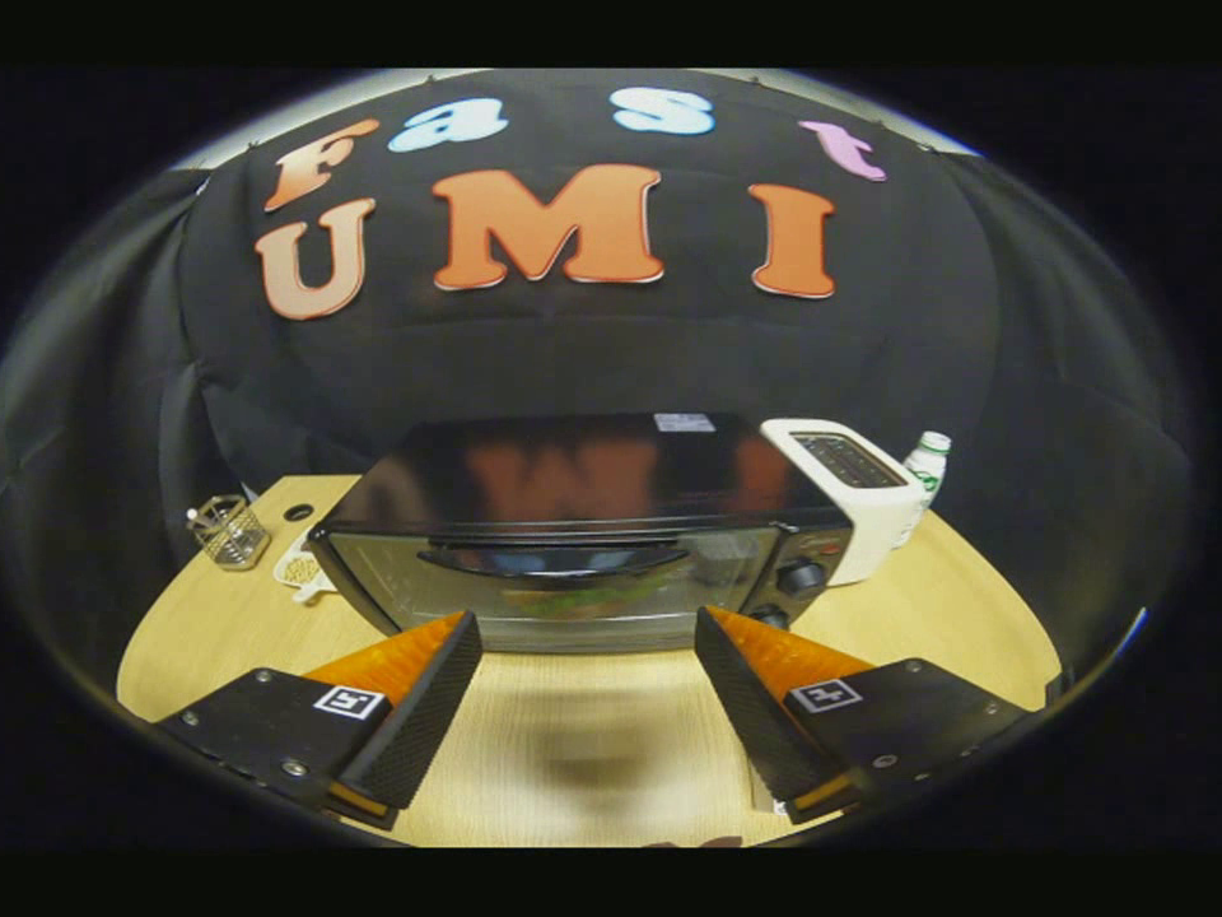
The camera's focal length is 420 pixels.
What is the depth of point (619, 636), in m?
0.318
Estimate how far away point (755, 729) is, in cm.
8.4
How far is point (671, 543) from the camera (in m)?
0.245
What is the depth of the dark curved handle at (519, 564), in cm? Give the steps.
Physical span: about 14.5 cm
Opposite edges: (436, 565), (674, 563)
Apparent span = sqrt((674 - 436)^2 + (565 - 563)^2) = 238 px
Distance = focal length * physical span / apparent span = 420 * 14.5 / 238 = 25.6 cm
